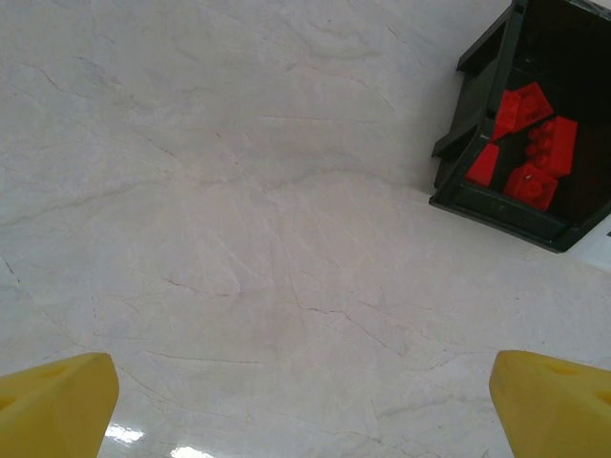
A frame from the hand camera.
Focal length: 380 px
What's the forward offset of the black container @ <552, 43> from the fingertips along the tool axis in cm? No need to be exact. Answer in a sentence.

The fingertips would draw level with the black container after a forward move of 29 centimeters.

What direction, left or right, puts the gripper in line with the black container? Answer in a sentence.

The lateral correction needed for the black container is to the right.

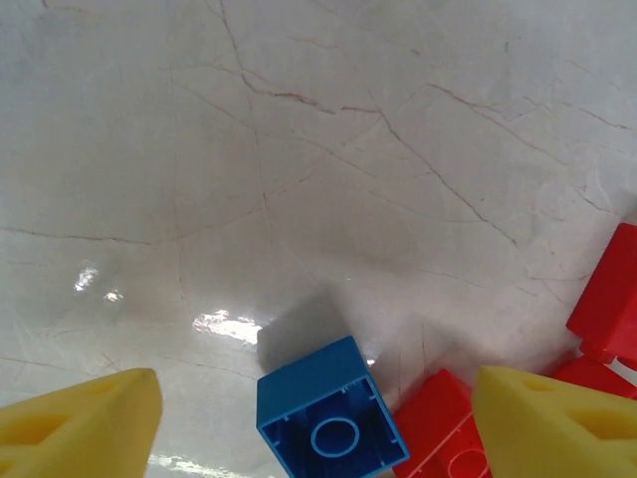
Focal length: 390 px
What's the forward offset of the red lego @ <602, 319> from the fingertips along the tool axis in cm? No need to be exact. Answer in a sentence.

The fingertips would draw level with the red lego @ <602, 319> after a forward move of 3 centimeters.

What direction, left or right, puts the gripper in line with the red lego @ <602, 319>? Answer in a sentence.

The lateral correction needed for the red lego @ <602, 319> is to the right.

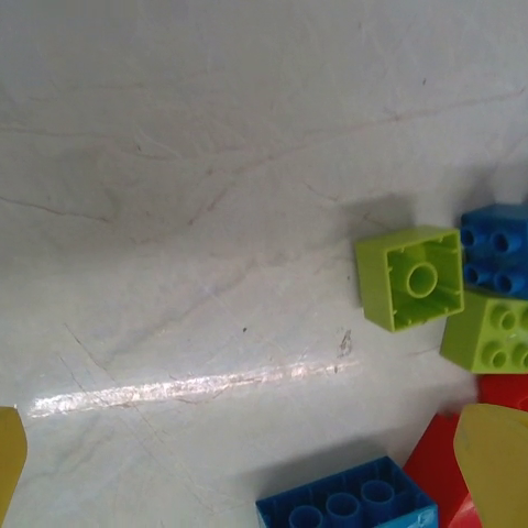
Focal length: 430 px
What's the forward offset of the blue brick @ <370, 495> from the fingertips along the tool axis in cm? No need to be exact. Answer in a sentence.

The fingertips would draw level with the blue brick @ <370, 495> after a forward move of 5 centimeters.

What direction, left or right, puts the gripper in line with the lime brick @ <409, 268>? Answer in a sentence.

The lateral correction needed for the lime brick @ <409, 268> is to the right.

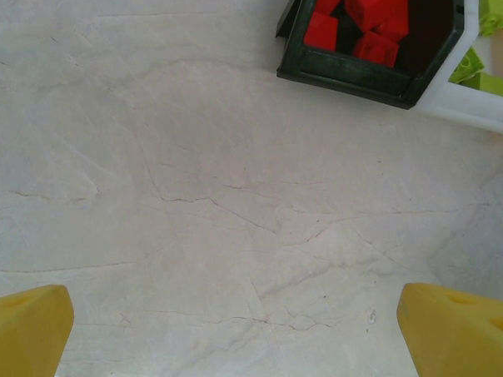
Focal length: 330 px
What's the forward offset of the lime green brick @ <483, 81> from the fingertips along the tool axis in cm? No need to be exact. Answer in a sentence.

The fingertips would draw level with the lime green brick @ <483, 81> after a forward move of 22 centimeters.

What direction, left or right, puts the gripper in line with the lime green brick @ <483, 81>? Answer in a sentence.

The lateral correction needed for the lime green brick @ <483, 81> is to the right.

